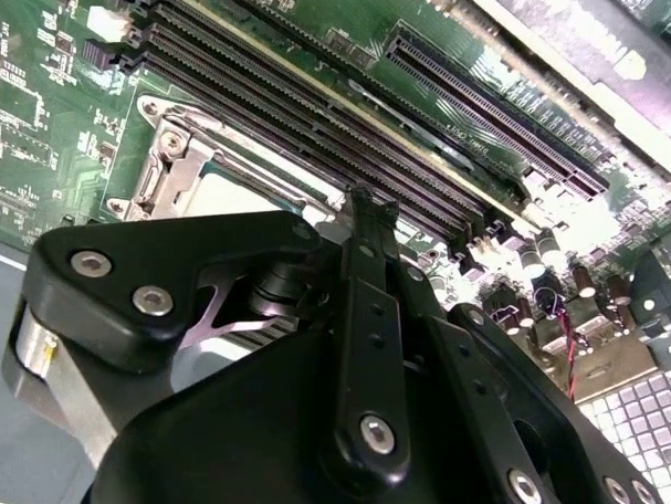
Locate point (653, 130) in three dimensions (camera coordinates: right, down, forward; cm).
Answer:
(5.3, -2.0, 7.3)

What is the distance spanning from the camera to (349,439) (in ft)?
0.196

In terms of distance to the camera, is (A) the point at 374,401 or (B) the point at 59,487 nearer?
(A) the point at 374,401

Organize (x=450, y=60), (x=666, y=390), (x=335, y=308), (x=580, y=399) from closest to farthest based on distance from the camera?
(x=335, y=308)
(x=450, y=60)
(x=666, y=390)
(x=580, y=399)

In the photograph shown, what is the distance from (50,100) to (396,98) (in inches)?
5.00

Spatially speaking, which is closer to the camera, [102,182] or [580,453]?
[580,453]

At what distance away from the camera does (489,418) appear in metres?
0.075

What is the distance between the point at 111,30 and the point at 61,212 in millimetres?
108

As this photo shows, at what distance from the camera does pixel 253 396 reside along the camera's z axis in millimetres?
68

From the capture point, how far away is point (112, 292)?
0.069 meters

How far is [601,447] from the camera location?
0.086 meters

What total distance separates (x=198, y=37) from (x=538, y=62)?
109mm

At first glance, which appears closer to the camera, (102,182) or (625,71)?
(625,71)

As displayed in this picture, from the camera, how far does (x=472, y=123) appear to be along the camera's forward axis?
14.8 centimetres

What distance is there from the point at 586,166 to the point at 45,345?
0.158 meters

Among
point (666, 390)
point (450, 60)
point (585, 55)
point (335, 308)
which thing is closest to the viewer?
point (585, 55)

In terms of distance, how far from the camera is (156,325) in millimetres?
68

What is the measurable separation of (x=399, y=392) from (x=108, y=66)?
0.127 meters

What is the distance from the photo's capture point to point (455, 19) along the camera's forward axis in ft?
0.207

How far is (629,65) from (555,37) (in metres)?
0.013

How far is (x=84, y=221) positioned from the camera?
19.9 centimetres

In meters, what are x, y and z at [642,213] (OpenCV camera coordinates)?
(0.116, -0.014, 0.165)

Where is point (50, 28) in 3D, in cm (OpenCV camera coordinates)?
(-9.4, -7.4, 14.1)
